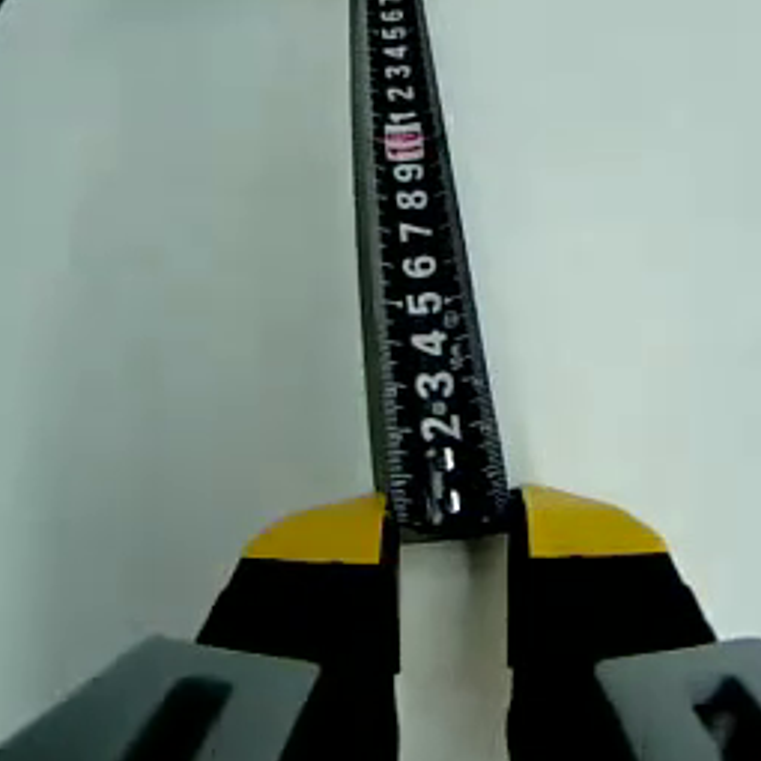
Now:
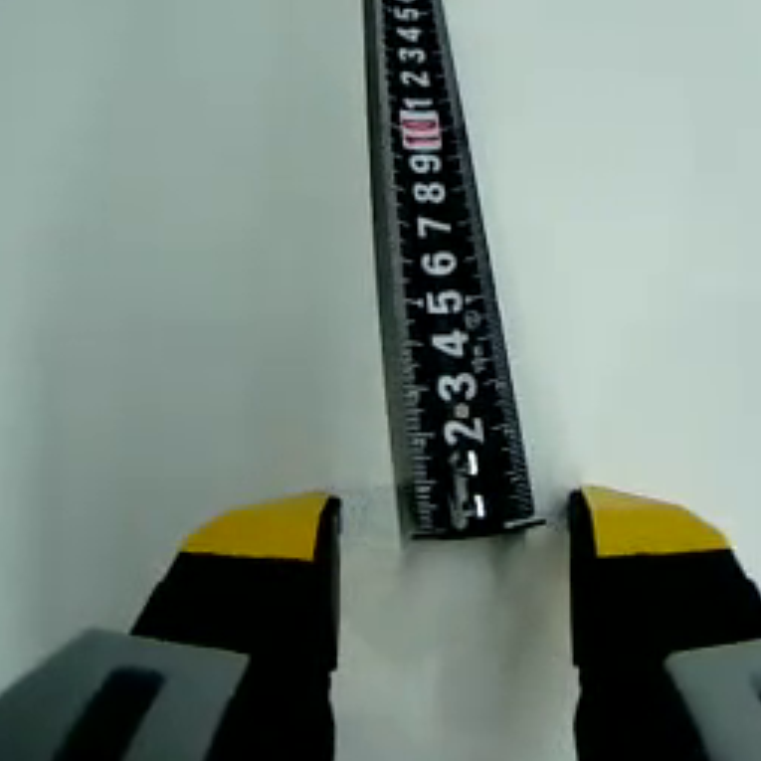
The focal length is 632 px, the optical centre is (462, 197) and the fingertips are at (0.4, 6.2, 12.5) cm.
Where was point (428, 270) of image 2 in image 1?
[408, 273]
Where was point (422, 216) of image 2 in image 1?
[404, 222]
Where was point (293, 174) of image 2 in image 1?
[281, 224]
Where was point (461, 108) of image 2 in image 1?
[443, 120]
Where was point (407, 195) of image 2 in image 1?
[389, 203]
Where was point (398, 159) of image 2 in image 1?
[381, 170]
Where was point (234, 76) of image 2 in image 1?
[223, 131]
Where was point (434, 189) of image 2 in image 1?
[416, 196]
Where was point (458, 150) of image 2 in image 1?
[439, 157]
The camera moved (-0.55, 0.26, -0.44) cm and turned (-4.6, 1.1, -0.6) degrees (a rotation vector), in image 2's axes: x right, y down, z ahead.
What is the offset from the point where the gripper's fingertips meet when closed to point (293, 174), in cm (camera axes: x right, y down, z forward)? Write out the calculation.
In image 1: (281, 224)
Lens distortion: small
Corrected for the turn = (281, 224) rotated by (4.6, -1.1, 0.6) degrees = (268, 171)
Disparity in x = 268 - 293 = -25 px
Pixels from centre = 268 - 462 = -194 px
Depth = (focal length * move right - pixels from centre * move ahead) / disparity = (632 * (-0.55) - (-194) * (-0.44)) / (-25) = (-347.6 - 85.36) / (-25) = -432.96 / (-25) = 17.3 cm
Right of the camera = (x - centre x) * depth / focal length = (293 - 462) * 17.3 / 632 = -4.6 cm
Down from the camera = (y - centre y) * depth / focal length = (174 - 197) * 17.3 / 632 = -0.6 cm
From the fingertips = (right, down, depth) - fingertips = (-4.6, -0.6, 17.3) - (0.4, 6.2, 12.5) = (-5.0, -6.8, 4.8) cm
Would the fingertips close on that exact spot? no
